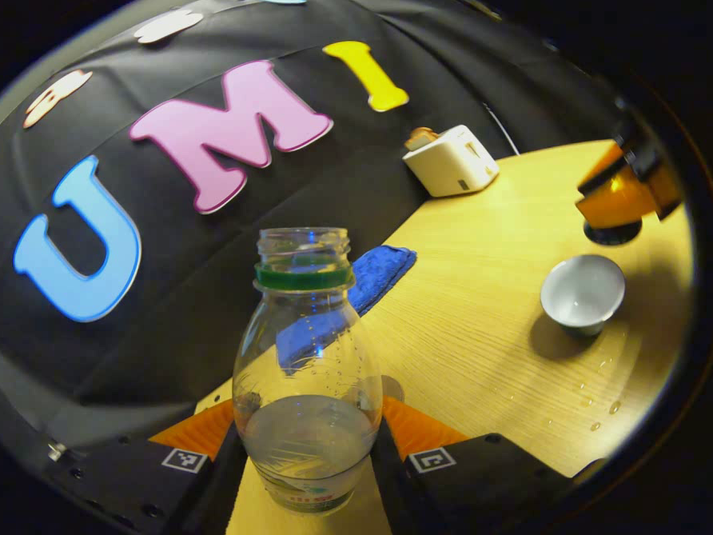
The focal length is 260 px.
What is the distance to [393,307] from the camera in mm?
402

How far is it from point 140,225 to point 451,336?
54.1 cm

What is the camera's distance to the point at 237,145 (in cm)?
40.4

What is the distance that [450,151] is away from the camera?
1.605 ft

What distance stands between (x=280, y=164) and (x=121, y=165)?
330 millimetres

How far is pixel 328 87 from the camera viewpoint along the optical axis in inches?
18.55

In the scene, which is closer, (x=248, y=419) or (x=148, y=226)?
(x=248, y=419)

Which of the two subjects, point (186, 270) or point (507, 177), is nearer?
point (186, 270)

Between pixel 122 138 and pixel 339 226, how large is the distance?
0.530m

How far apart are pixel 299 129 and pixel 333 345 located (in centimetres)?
53.5

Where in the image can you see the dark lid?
[612,232]

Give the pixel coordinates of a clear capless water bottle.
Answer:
(306, 361)

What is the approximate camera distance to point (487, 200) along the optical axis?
49.8 cm

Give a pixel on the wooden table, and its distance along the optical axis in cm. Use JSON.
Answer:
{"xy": [478, 322], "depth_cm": 26.8}

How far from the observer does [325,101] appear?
1.560 ft

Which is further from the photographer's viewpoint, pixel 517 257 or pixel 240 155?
pixel 240 155

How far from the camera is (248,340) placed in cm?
8.1

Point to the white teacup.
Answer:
[583,293]

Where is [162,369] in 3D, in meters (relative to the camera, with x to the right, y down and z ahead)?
(-0.414, 0.257, 0.397)

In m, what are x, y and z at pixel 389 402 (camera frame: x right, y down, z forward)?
(0.021, 0.080, 0.117)

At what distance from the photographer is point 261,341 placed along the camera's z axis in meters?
0.078
